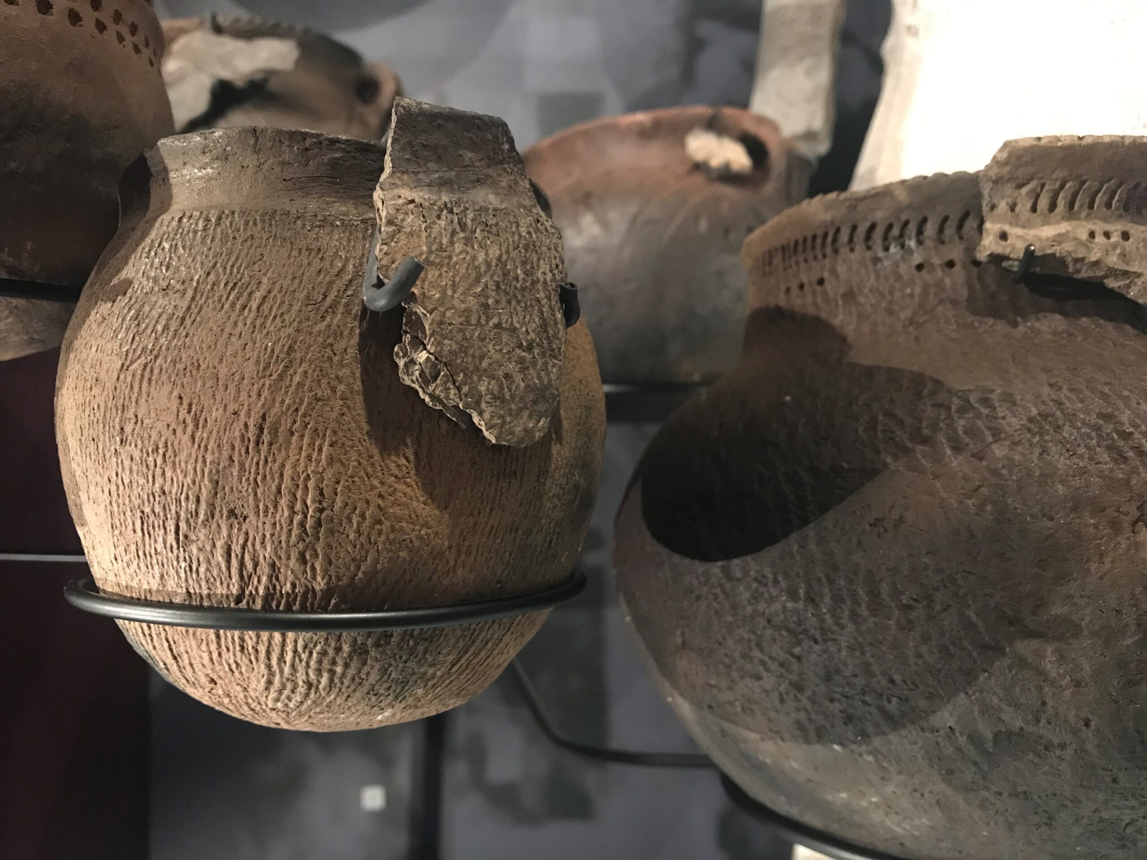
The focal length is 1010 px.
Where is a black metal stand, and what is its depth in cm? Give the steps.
Location: (312, 621)
Opposite edges: (69, 602), (583, 588)
Apparent size = sqrt((583 - 69)^2 + (602 - 588)^2) = 514 px
Real size: about 20.0 cm
Depth = focal length * real size / apparent size = 1010 * 20.0 / 514 = 39.3 cm
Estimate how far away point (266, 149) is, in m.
0.424
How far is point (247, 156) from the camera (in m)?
0.425
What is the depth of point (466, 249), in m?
0.399
